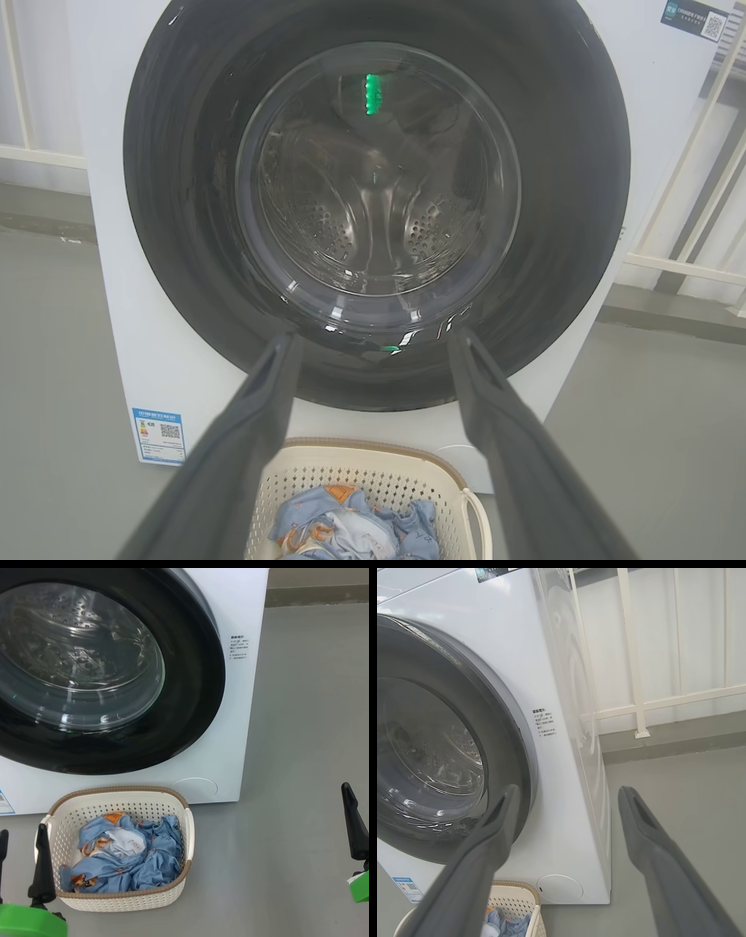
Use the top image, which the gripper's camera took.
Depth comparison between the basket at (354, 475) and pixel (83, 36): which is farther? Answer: the basket at (354, 475)
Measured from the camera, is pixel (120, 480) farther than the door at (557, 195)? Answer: yep
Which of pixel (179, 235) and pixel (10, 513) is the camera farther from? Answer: pixel (10, 513)
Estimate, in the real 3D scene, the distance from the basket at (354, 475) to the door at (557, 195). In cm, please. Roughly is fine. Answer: about 44 cm
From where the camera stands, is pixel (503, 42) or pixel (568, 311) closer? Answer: pixel (503, 42)
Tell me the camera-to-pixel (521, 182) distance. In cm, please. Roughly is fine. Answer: about 36 cm
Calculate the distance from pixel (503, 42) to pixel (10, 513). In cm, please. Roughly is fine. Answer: about 79 cm
